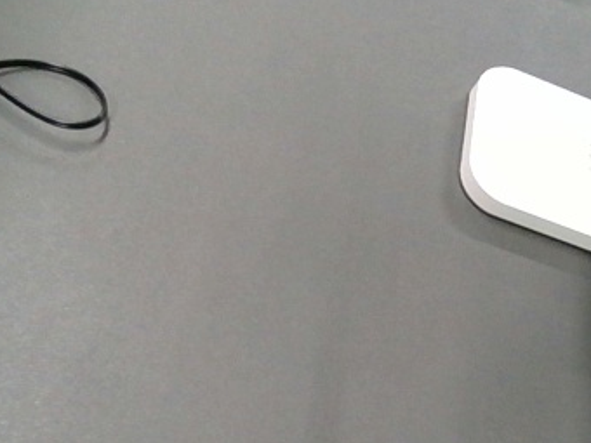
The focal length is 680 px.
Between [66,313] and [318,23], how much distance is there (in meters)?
0.27

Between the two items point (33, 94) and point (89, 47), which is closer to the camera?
point (33, 94)

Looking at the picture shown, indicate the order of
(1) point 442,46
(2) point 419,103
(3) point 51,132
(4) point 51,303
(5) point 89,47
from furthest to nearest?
1. (1) point 442,46
2. (2) point 419,103
3. (5) point 89,47
4. (3) point 51,132
5. (4) point 51,303

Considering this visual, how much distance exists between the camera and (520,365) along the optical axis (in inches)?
15.16

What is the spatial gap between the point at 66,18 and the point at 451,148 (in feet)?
0.83

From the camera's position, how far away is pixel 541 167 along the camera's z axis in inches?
17.58

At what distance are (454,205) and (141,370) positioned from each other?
222 millimetres

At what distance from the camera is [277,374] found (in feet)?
1.12

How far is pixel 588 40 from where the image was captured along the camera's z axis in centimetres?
55.6

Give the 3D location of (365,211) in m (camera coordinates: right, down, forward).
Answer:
(0.042, -0.005, 0.409)

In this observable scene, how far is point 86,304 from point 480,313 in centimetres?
22.4

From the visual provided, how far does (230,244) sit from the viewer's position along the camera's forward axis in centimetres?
37.1

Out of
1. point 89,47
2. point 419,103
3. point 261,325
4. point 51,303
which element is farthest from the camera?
point 419,103

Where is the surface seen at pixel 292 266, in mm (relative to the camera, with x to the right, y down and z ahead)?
(-2, 26, 375)

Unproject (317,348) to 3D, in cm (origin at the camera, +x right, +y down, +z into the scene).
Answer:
(1.2, 6.8, 35.4)

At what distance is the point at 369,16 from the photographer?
0.49 metres

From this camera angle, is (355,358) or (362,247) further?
(362,247)

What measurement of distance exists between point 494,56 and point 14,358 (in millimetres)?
392

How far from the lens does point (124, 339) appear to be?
1.075ft

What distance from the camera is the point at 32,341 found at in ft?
1.03

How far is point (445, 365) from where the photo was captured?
37.1 centimetres

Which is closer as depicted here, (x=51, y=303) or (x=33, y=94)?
(x=51, y=303)

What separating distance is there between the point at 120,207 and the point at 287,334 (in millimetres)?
113
